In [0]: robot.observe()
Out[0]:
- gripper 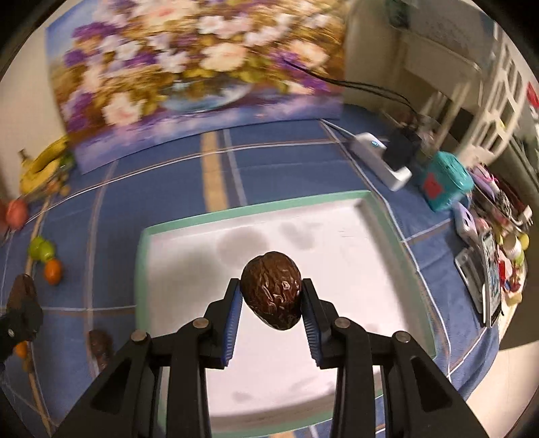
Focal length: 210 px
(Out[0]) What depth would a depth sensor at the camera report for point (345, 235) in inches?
9.8 inches
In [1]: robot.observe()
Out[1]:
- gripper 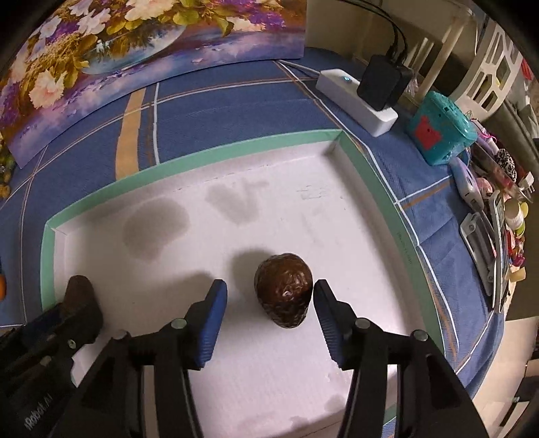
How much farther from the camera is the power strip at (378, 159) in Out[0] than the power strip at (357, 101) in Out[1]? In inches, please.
3.8 inches
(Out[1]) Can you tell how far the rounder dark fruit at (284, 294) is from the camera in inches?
4.3 inches
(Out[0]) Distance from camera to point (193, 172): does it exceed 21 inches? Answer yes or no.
no
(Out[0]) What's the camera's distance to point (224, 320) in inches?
3.2 inches
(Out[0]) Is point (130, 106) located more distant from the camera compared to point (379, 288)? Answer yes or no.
yes
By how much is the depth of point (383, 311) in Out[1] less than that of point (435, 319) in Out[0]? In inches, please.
1.9 inches
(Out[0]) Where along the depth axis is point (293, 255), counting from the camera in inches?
9.2 inches
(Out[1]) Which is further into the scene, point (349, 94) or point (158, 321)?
point (349, 94)
